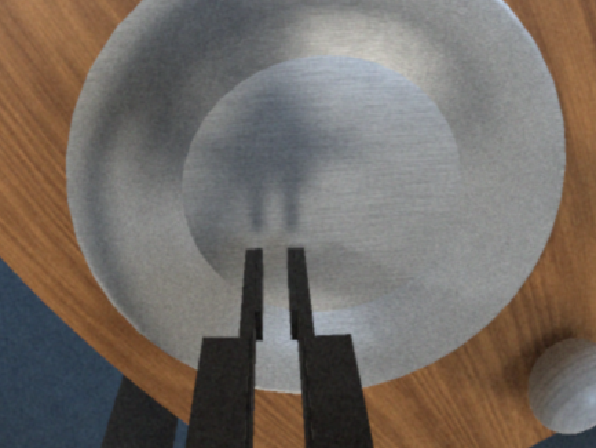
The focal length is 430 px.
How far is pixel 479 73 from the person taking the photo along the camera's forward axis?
0.157 m

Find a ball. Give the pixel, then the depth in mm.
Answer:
(573, 386), 213 mm

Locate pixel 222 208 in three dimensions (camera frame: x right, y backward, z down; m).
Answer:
(-0.034, -0.190, -0.007)

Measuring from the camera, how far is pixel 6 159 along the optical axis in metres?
0.174

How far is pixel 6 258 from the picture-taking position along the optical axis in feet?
0.662

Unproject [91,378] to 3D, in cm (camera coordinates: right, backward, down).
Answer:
(-76.0, -138.6, 58.1)

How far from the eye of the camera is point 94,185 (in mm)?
166

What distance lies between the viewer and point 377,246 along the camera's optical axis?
8.07 inches

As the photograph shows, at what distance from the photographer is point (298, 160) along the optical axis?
0.181 metres

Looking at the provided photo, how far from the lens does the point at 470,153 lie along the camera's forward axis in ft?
0.596

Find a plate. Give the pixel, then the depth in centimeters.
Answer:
(317,149), 17.9 centimeters

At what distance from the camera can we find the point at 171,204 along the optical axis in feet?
0.609
